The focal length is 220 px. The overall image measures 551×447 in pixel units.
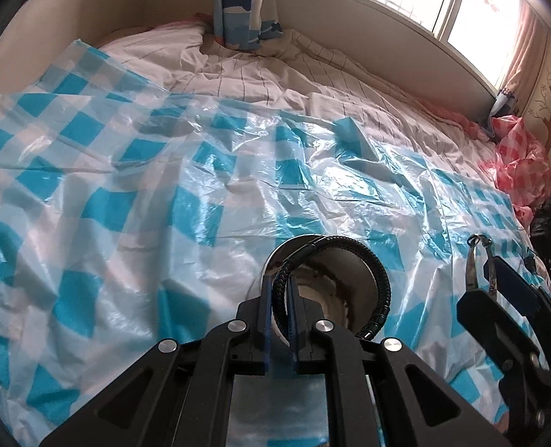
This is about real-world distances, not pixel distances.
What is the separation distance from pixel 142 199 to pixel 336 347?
0.224 metres

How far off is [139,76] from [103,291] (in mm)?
408

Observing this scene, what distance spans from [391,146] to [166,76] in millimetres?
552

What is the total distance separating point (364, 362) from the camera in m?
0.065

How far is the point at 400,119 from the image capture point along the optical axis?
56.3 cm

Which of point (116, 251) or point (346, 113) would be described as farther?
point (346, 113)

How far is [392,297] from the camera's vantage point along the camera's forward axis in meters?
0.210

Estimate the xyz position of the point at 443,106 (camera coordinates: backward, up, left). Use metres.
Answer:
(-0.816, 0.626, -0.890)

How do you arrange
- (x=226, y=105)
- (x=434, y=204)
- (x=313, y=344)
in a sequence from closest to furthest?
(x=313, y=344), (x=434, y=204), (x=226, y=105)

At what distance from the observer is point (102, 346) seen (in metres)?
0.109

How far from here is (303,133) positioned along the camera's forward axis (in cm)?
38.5

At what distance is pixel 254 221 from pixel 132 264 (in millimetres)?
126

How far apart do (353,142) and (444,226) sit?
0.230 metres

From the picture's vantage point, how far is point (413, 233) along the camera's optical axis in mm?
284

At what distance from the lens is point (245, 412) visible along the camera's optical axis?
119mm

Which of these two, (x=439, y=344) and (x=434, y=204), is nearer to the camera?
(x=439, y=344)

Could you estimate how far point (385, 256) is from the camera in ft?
0.801

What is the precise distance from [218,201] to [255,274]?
9.1 cm

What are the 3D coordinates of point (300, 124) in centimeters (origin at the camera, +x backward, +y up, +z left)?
(-40.4, 19.2, -4.9)

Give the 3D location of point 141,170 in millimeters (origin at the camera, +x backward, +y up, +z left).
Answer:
(-232, 65, 163)

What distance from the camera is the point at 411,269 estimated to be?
0.788ft

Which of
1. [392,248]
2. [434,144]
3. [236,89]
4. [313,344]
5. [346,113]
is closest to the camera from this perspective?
[313,344]
